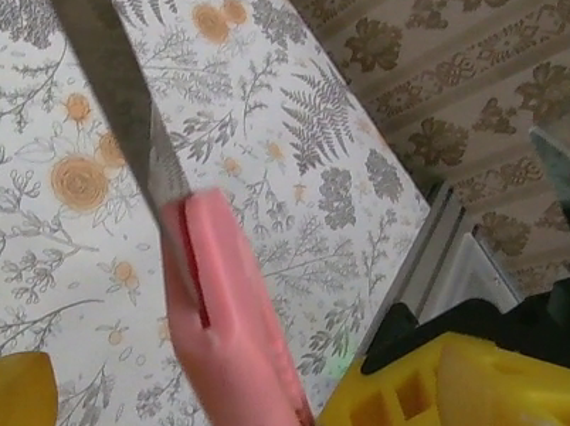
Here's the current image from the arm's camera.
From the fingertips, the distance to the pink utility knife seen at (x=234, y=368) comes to 0.5 inches.
